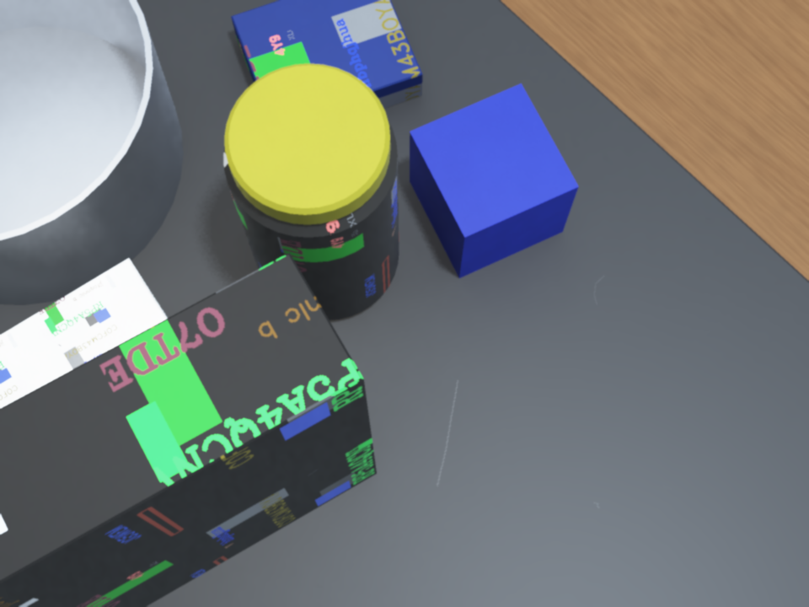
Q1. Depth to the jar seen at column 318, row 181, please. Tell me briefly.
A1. Around 0.486m.

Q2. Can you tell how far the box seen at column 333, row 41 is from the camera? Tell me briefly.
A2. I'd say 0.642m.

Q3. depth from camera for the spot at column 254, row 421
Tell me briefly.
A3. 0.405m.

